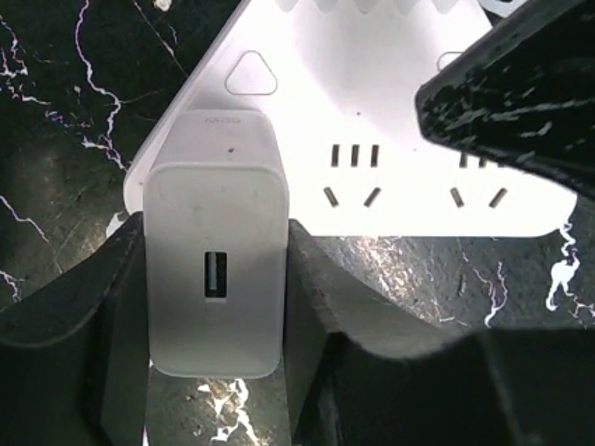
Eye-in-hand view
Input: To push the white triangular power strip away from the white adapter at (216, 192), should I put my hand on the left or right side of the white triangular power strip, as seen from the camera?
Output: left
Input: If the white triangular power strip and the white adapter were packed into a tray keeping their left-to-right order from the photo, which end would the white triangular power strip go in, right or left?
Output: right
